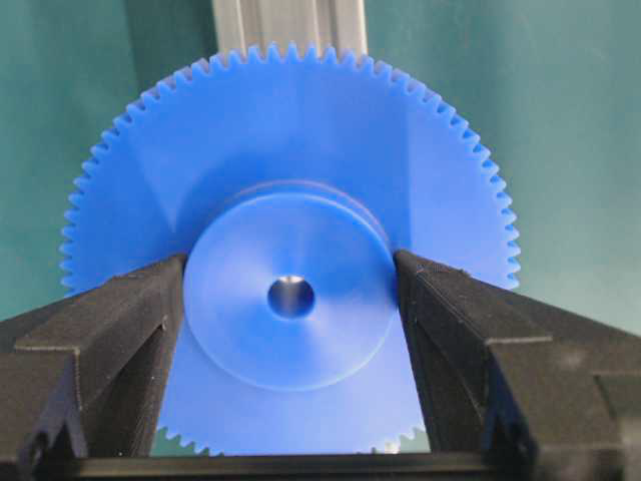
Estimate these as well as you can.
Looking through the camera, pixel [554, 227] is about 0.30 m away.
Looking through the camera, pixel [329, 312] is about 0.16 m away.
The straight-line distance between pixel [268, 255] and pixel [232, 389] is 0.05 m.
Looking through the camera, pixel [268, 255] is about 0.16 m away.
